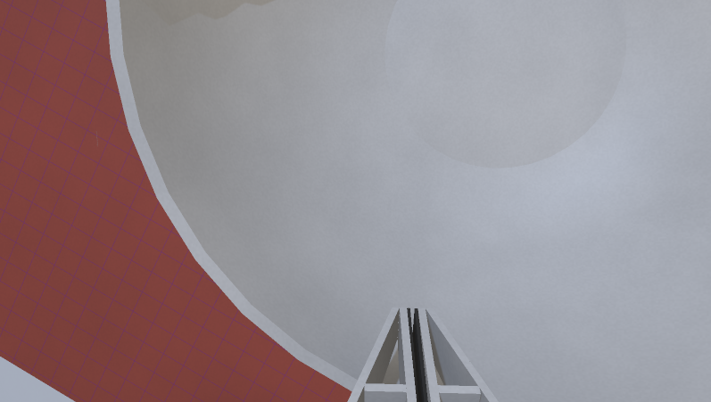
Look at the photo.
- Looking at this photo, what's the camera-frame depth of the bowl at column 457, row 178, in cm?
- roughly 16.2 centimetres
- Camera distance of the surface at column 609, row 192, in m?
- roughly 0.150 metres
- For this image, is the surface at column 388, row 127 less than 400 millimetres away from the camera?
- yep
